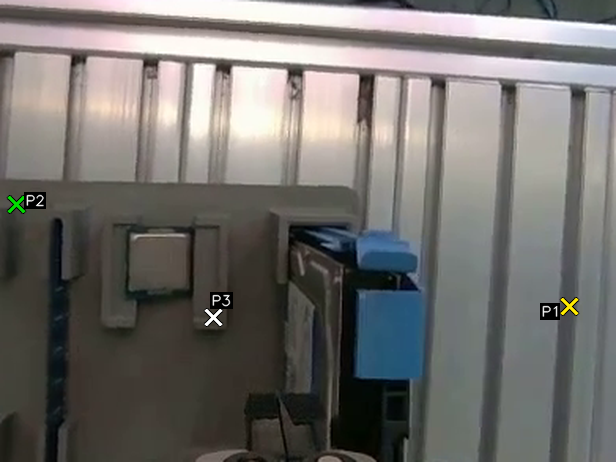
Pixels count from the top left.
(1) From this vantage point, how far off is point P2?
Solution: 12.5 inches
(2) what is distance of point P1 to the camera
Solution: 14.7 inches
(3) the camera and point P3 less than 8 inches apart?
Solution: Nope
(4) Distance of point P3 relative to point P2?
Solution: 4.8 inches
